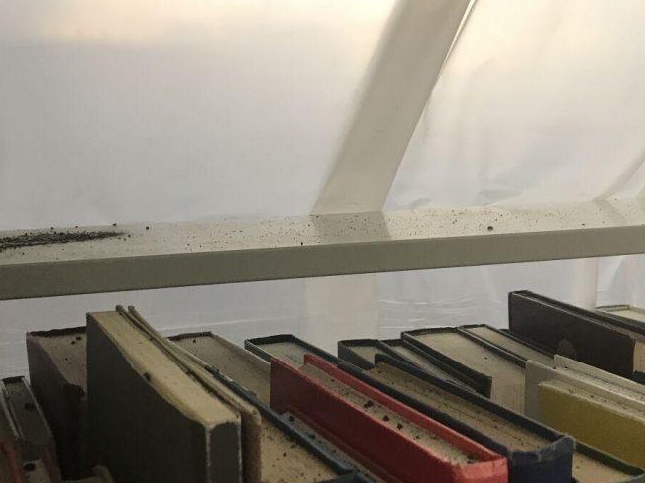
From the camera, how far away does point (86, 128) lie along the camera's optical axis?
3.27 ft

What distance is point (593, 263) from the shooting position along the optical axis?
4.55 feet

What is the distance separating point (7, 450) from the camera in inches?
22.6

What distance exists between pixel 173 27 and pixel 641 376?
2.04 ft

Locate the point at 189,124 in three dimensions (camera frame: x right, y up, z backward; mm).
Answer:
(-163, 143, -1044)

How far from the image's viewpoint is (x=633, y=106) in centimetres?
128

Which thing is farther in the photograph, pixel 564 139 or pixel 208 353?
pixel 564 139

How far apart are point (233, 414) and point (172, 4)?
64cm

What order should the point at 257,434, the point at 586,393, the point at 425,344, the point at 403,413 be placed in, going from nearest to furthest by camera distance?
the point at 257,434 < the point at 403,413 < the point at 586,393 < the point at 425,344

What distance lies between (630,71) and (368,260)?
0.75 metres

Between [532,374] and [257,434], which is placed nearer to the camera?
[257,434]

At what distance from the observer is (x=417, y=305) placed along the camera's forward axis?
1.31 meters

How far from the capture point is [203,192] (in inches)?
42.4

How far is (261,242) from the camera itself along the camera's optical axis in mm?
677

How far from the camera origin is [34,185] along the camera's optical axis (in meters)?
1.00

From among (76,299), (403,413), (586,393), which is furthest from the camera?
(76,299)

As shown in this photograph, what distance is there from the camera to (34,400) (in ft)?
2.59

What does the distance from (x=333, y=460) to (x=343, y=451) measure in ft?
0.27

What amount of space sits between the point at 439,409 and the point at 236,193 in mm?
508

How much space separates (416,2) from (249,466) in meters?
0.71

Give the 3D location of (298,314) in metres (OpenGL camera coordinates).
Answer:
(-0.03, -0.10, -1.21)

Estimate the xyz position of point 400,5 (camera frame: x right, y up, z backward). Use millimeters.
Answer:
(93, 284, -1040)

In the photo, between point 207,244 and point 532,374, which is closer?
point 207,244
